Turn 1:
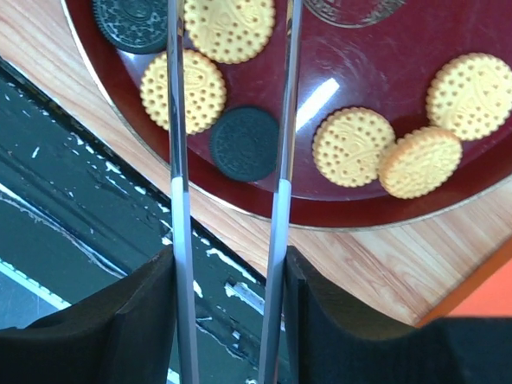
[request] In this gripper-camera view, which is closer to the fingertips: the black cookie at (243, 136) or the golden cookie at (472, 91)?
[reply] black cookie
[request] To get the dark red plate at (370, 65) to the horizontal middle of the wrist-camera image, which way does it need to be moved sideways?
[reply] left
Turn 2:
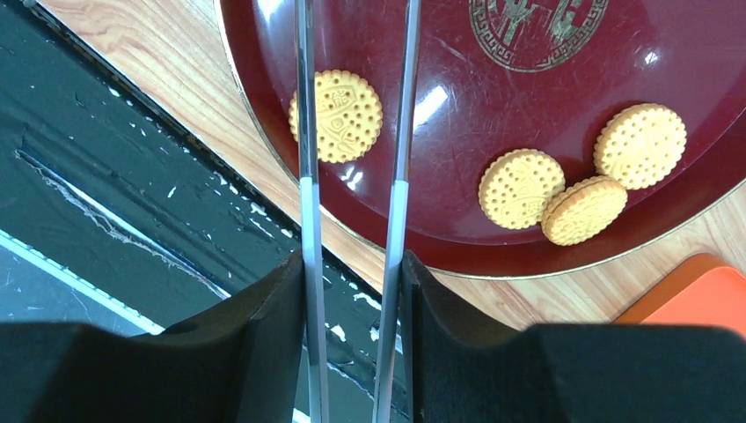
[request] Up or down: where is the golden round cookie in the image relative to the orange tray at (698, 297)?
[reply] up
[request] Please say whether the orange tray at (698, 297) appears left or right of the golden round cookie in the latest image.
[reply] right
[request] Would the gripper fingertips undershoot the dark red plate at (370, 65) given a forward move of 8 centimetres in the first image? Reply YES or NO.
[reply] YES
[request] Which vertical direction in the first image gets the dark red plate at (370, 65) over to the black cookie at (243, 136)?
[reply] down
